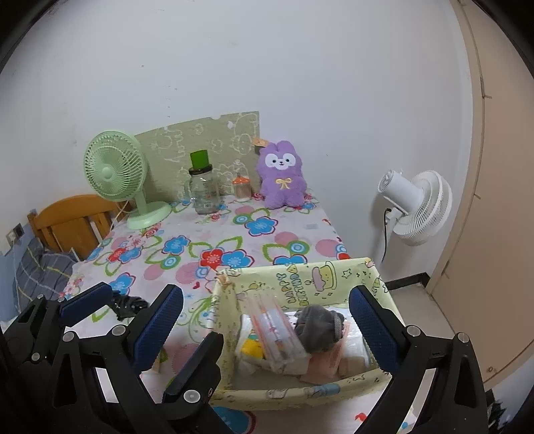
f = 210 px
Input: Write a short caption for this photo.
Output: Robot gripper over a table with a bin
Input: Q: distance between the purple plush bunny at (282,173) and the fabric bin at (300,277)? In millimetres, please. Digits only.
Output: 391
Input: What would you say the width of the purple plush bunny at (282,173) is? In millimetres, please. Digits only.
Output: 131
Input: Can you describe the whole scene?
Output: A black gripper reaches over a table with a floral cover, where an open bin holds a mix of items. Behind it are a green fan, a glass container with a green top and a purple plush toy, set against a plain pale wall. A white fan stands off to the right, and a wooden chair is on the left.
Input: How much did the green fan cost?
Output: The photo can't tell us its price.
